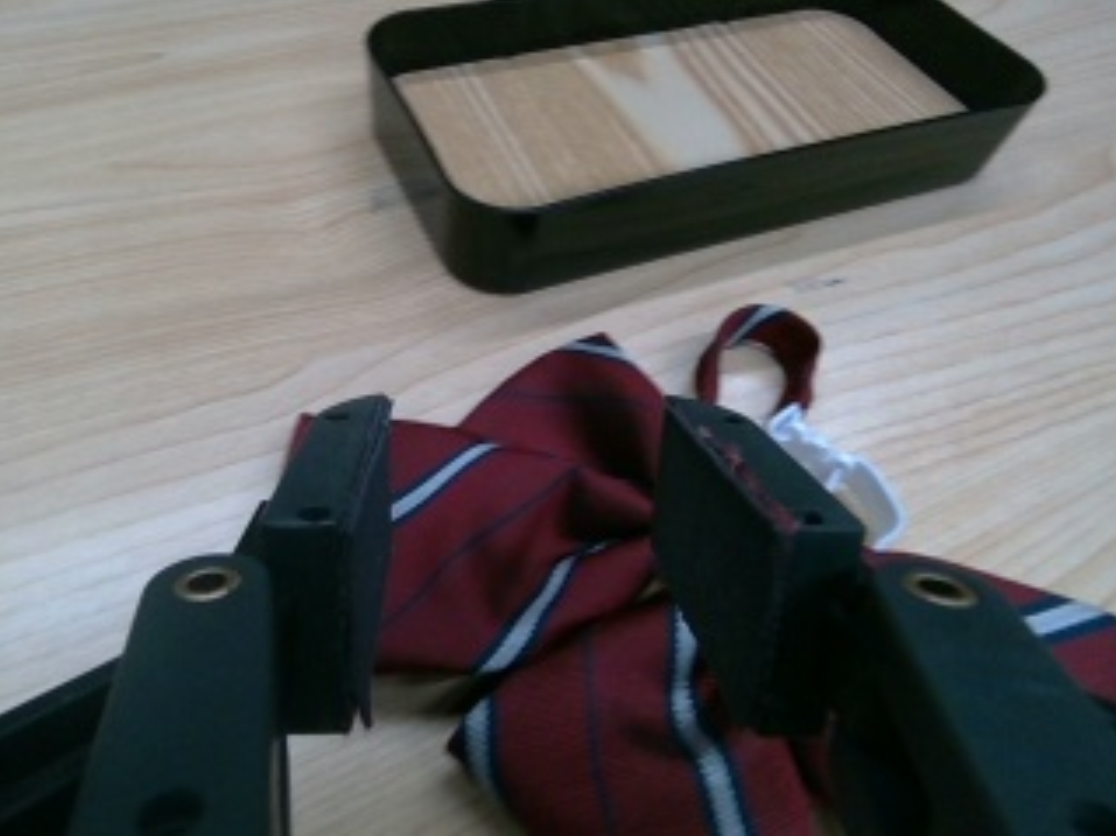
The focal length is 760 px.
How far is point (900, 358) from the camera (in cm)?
20.7
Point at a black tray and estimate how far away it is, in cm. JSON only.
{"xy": [519, 250], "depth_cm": 19.7}
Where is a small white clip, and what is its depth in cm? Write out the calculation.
Position in the image: (844, 473)
Opposite edges: (786, 411), (897, 533)
Apparent span = √((897 - 786)² + (533 - 411)²) = 165 px
Real span ≈ 3.7 cm
Distance = focal length · real span / apparent span = 760 · 3.7 / 165 = 17.0 cm
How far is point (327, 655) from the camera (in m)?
0.076
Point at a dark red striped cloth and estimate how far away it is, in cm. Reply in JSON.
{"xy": [596, 739], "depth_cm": 12.9}
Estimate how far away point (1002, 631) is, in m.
0.061
